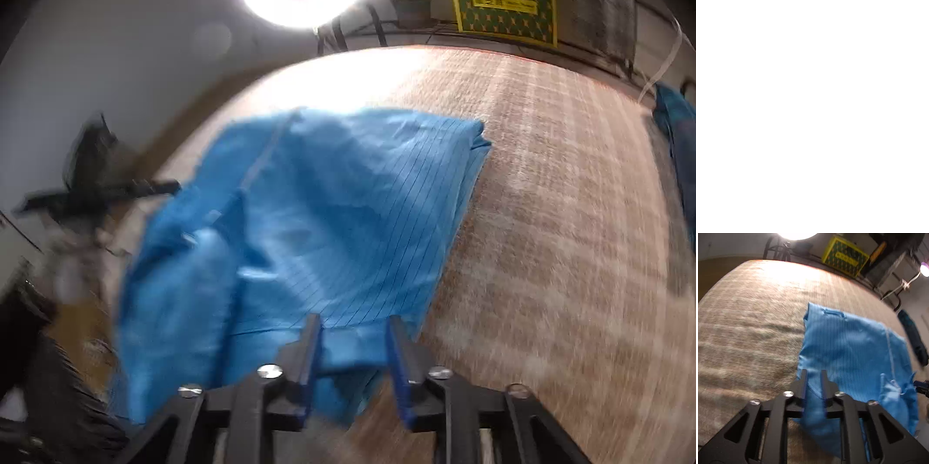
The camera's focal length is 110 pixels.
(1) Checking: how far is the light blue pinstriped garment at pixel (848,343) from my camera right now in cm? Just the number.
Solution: 18.1
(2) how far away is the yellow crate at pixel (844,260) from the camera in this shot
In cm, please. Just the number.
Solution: 65.9
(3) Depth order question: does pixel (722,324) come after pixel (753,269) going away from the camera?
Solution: No.
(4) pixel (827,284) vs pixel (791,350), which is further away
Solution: pixel (827,284)
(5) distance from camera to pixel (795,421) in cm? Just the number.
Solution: 12.4
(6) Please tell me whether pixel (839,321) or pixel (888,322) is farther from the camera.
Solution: pixel (888,322)
